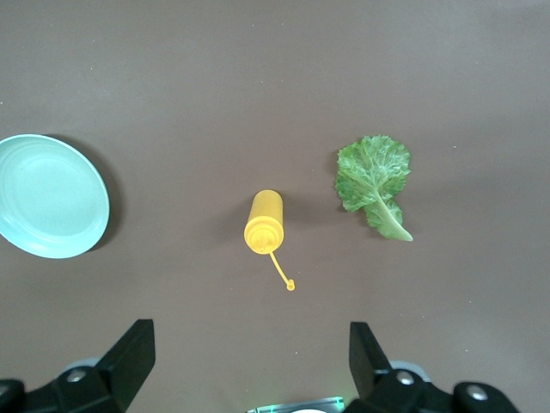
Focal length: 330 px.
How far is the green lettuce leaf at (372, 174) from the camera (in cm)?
50.8
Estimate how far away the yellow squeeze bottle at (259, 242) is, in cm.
39.2
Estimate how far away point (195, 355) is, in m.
0.63
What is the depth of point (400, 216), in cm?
52.0
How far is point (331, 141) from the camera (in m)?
0.50
